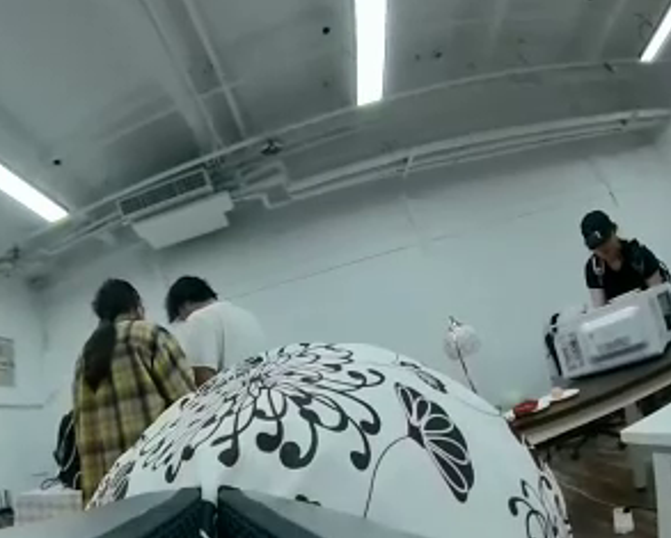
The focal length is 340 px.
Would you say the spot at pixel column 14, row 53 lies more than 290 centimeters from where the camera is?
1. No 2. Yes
1. No
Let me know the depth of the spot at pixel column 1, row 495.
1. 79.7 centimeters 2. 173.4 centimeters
2. 173.4 centimeters
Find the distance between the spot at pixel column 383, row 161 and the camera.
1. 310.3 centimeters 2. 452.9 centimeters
1. 310.3 centimeters
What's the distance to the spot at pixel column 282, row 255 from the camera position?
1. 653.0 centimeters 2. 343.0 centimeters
2. 343.0 centimeters
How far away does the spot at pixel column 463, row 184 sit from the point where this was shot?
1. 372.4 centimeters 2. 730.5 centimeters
1. 372.4 centimeters
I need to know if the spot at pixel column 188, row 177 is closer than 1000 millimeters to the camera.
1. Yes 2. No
2. No
